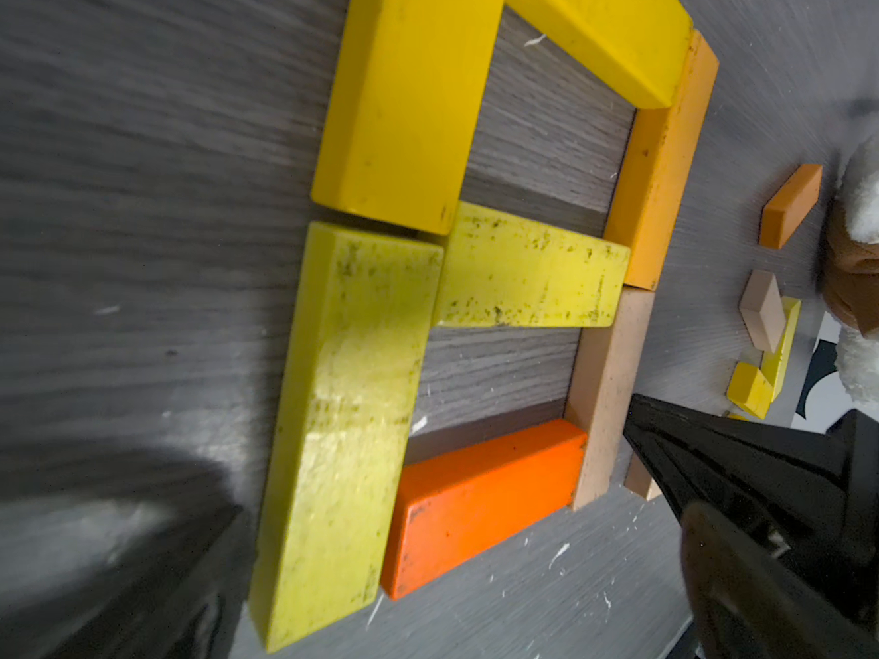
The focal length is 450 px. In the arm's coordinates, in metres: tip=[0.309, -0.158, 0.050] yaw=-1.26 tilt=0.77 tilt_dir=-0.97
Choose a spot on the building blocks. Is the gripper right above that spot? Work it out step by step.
Building blocks: at (351, 395)
Going straight down, the gripper lands at: (394, 479)
Offset right in the picture ≈ -0.010 m
Offset up in the picture ≈ 0.026 m
Picture right, in the arm's axes = (cos(yaw), sin(yaw)) = (cos(-1.26), sin(-1.26)) = (0.306, -0.952)
Picture up, in the arm's axes = (-sin(yaw), cos(yaw)) = (0.952, 0.306)
Move = offset right * picture right + offset up * picture up = -0.010 * (0.306, -0.952) + 0.026 * (0.952, 0.306) = (0.022, 0.017) m
Target = tip + move = (0.309, -0.158) + (0.022, 0.017) = (0.331, -0.141) m
Length of the move = sqrt(0.022^2 + 0.017^2) = 0.028 m
Lined up (within 0.02 m)? 0.028 >= 0.02, so no
